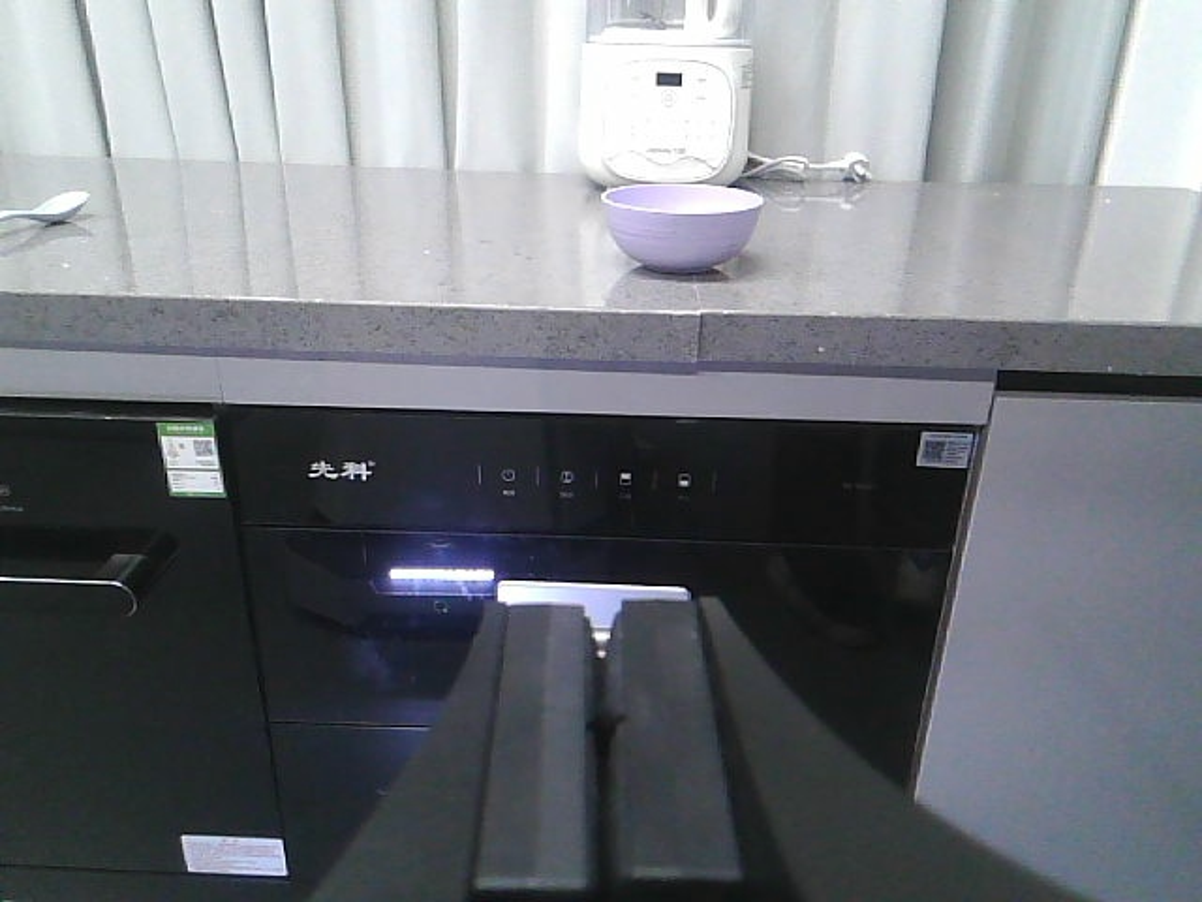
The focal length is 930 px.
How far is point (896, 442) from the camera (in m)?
0.732
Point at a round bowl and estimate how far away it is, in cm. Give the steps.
Position in the image: (682, 228)
Opposite edges: (609, 229), (754, 229)
Size in pixels = 754 - 609 = 145 px
Real size ~ 11.7 cm
Distance from the camera = focal length * real size / size in pixels = 930 * 11.7 / 145 = 75.0 cm
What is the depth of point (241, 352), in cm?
71.3
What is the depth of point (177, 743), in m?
0.875
